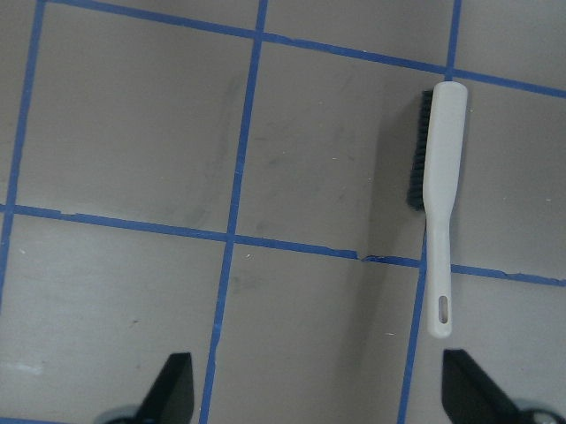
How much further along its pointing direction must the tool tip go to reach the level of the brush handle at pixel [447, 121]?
Around 318 millimetres to go.
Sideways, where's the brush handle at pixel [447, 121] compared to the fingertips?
Approximately 172 millimetres right.
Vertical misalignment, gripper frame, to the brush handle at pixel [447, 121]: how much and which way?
133 millimetres up in the tool frame.
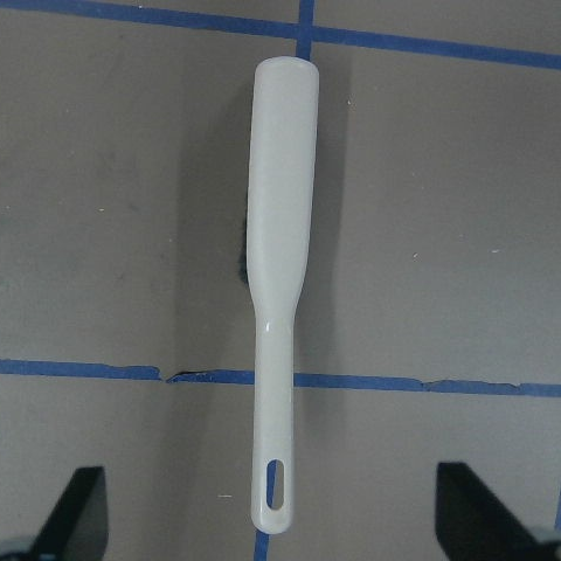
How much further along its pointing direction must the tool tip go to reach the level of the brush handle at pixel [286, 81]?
Around 168 millimetres to go.
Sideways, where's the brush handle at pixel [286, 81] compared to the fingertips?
Approximately 21 millimetres right.
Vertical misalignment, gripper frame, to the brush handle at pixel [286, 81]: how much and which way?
159 millimetres up in the tool frame.
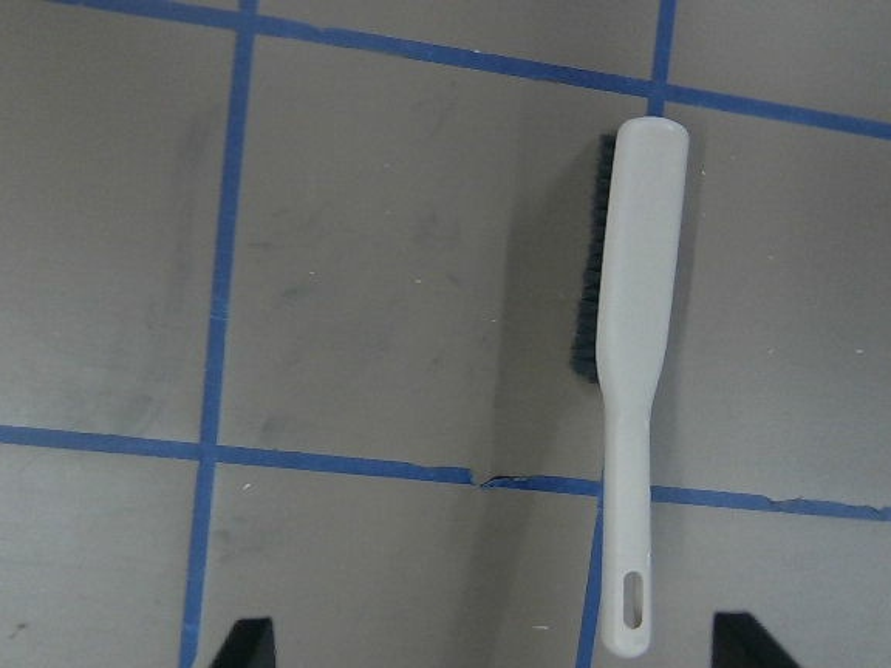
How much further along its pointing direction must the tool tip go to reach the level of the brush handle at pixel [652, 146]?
Around 223 millimetres to go.
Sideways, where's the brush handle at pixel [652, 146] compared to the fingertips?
Approximately 98 millimetres right.
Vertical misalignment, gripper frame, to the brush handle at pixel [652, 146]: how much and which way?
155 millimetres up in the tool frame.
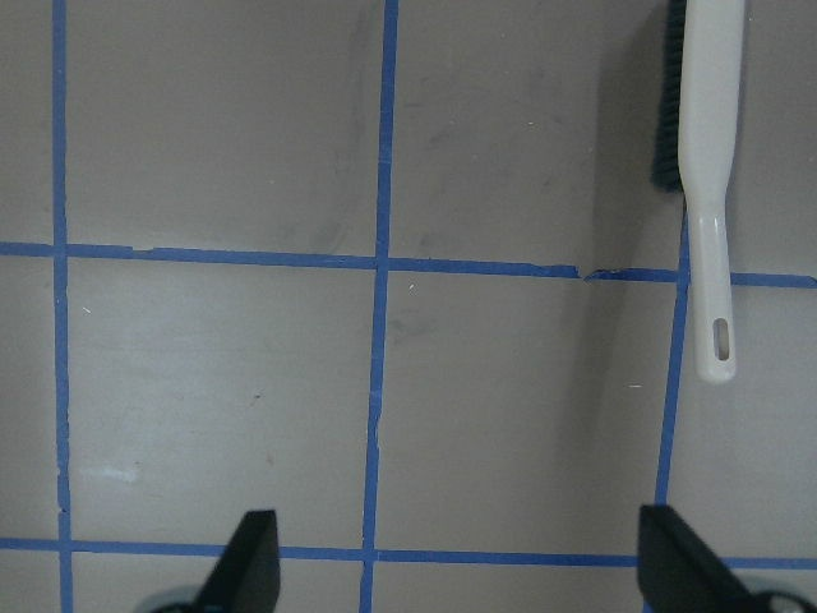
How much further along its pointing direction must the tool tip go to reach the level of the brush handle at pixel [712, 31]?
Around 255 millimetres to go.
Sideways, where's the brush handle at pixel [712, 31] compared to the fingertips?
Approximately 190 millimetres right.
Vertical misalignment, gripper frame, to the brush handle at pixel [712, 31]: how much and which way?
221 millimetres up in the tool frame.
